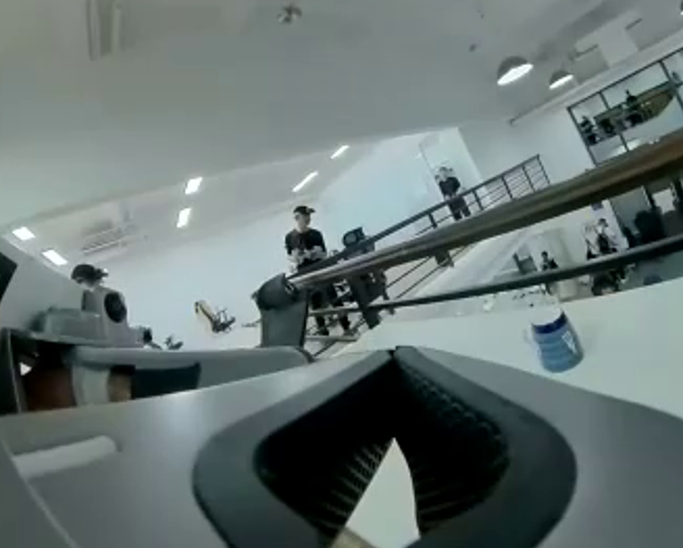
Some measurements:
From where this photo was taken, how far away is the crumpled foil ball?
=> I don't see the crumpled foil ball anywhere in the frame.
Locate the cup and estimate the distance from the camera (centimetres).
=> column 554, row 338, 47cm
